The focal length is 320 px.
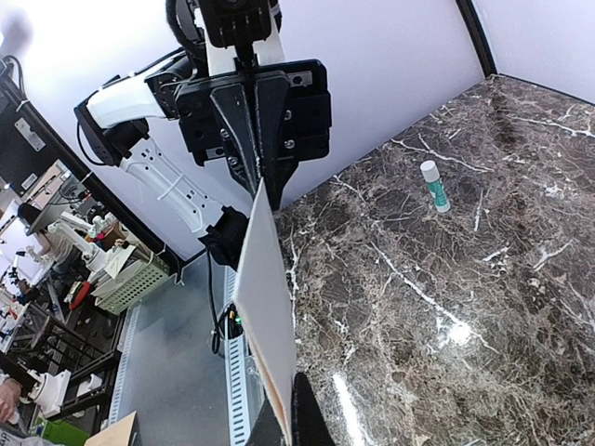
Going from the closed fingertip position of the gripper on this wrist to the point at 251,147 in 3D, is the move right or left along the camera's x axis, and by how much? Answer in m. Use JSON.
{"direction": "left", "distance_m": 0.019}

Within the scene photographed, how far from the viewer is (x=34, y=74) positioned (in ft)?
1.705

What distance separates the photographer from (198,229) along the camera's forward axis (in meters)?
0.530

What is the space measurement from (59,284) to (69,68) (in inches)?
129.84

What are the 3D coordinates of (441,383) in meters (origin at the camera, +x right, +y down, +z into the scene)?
(0.168, 0.176, 0.294)

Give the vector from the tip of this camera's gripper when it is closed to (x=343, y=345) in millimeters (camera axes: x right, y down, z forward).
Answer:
(74, 113, 315)

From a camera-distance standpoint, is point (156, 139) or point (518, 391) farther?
point (156, 139)

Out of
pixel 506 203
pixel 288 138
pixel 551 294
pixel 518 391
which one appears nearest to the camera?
pixel 288 138

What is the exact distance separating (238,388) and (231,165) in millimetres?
383

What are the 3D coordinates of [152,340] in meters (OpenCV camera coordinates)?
(-0.321, 0.276, 0.674)

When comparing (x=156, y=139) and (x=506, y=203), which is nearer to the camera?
(x=506, y=203)

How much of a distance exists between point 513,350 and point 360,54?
0.642 metres

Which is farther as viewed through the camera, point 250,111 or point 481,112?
point 481,112

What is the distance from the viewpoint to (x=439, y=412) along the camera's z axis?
0.895ft

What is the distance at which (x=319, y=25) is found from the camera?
59.3 cm

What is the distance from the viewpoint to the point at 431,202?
495 millimetres

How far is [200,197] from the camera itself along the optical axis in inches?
20.81

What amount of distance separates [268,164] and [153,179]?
15.66 inches

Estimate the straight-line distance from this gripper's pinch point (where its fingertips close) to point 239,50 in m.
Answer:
0.174

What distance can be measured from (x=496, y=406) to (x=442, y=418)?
60 mm

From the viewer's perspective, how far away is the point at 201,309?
652 millimetres

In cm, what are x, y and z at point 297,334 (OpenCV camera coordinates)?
(1.3, 16.8, 46.6)

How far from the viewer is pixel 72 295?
7.925ft

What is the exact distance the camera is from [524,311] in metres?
0.286

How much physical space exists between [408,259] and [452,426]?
0.248 meters

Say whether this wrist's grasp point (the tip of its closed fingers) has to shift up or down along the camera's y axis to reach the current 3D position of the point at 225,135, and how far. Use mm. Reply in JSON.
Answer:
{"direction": "up", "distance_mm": 107}

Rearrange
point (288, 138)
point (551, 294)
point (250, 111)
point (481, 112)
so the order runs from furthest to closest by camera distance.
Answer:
point (481, 112)
point (551, 294)
point (288, 138)
point (250, 111)
